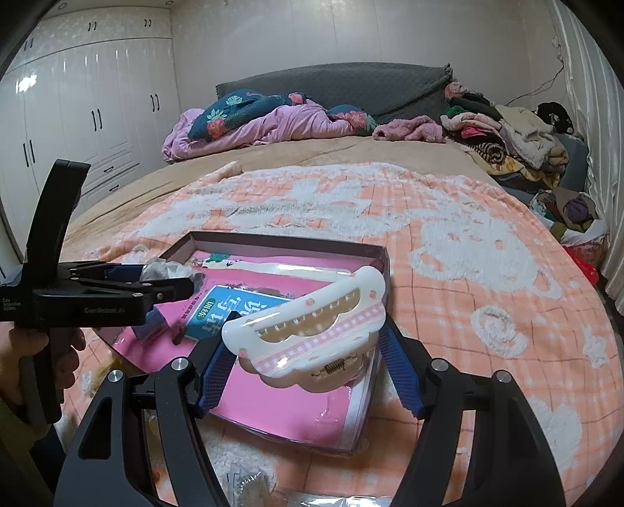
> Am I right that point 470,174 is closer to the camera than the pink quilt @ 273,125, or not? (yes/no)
Yes
